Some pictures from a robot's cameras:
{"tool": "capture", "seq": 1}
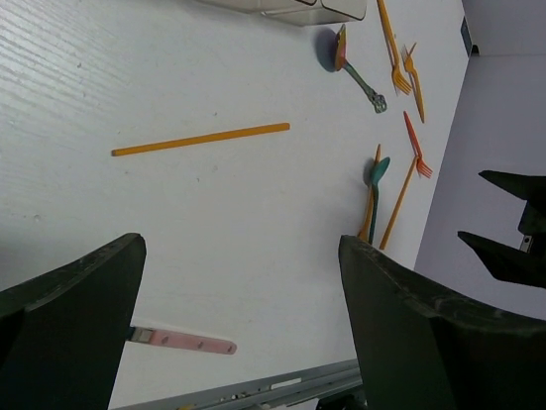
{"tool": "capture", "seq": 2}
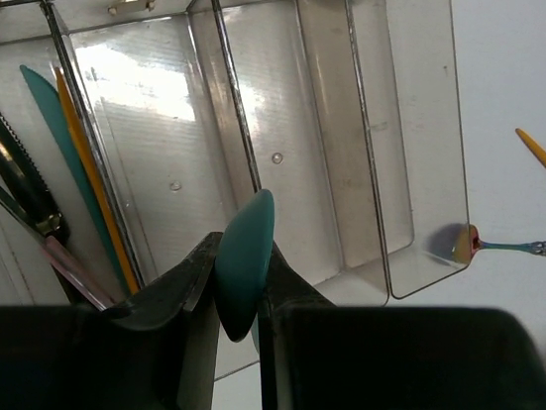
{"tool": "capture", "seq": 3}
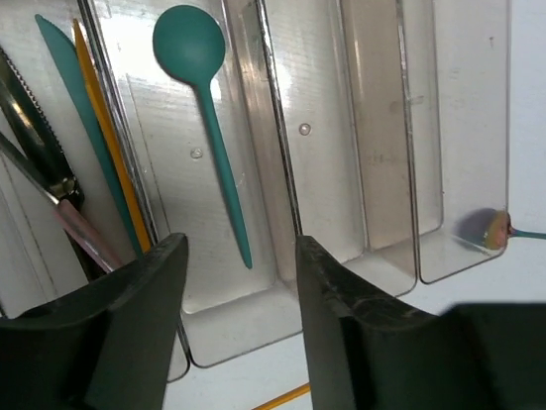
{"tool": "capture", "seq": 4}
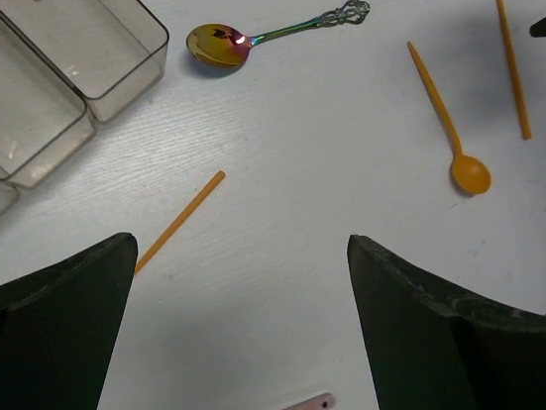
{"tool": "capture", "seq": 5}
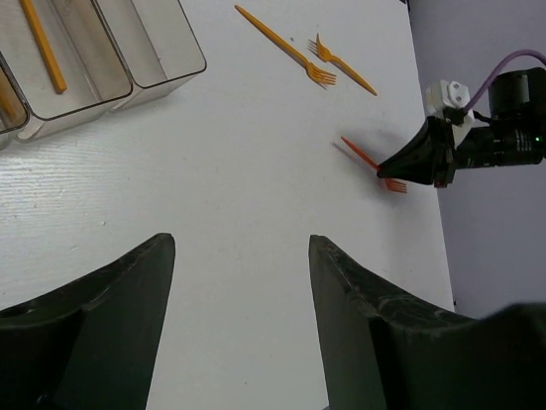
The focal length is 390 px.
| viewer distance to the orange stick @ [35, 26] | 0.295 meters. |
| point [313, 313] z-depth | 0.488 meters. |
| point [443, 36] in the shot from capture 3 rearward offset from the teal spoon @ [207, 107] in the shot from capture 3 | 0.053 meters. |
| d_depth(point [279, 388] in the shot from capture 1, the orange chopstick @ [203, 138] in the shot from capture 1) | 0.184 meters. |
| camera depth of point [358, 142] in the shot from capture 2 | 0.259 meters. |
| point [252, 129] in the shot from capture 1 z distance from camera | 0.354 meters. |
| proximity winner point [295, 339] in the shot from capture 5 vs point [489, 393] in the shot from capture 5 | Point [489, 393] in the shot from capture 5. |
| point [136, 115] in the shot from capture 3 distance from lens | 0.233 meters. |
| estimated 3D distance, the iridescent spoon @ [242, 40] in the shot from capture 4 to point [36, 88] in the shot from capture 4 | 0.177 meters. |
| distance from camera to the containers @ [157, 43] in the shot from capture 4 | 0.299 meters. |
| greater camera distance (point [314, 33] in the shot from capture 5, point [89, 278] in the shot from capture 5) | Point [314, 33] in the shot from capture 5. |
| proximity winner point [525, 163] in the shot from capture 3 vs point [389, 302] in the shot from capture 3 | Point [389, 302] in the shot from capture 3. |
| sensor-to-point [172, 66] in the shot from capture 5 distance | 0.376 meters. |
